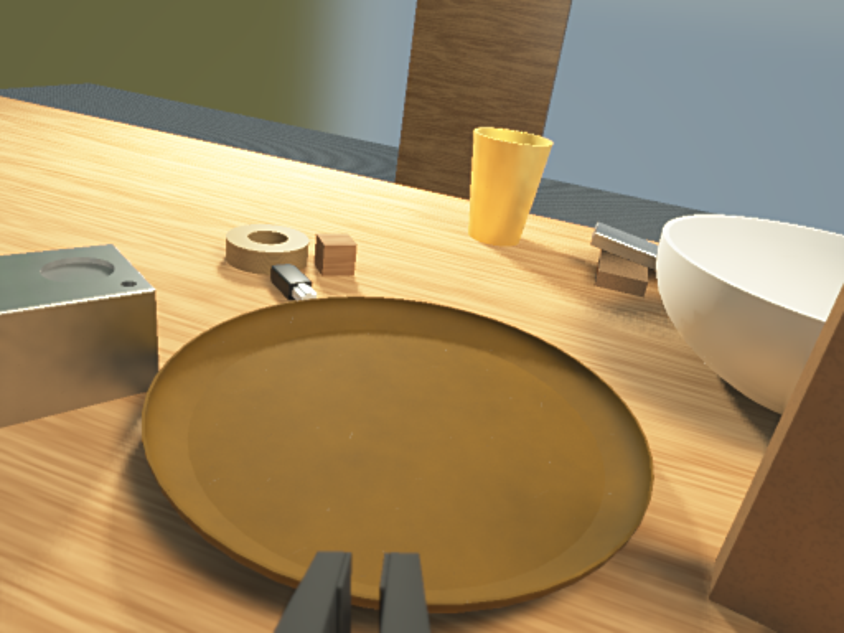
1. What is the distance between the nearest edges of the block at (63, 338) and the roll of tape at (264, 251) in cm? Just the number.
12.7
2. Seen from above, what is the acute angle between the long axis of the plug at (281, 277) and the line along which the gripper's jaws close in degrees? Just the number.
56
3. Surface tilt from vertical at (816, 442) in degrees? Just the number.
0
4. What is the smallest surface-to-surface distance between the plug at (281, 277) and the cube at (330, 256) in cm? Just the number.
2.5
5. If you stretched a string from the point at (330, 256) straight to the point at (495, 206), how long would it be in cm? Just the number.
19.2
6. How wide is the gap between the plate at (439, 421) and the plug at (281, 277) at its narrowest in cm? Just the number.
2.5
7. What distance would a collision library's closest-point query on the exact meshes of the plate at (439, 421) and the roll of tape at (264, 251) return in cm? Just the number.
8.6
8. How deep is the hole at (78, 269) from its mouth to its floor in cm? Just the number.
0.3
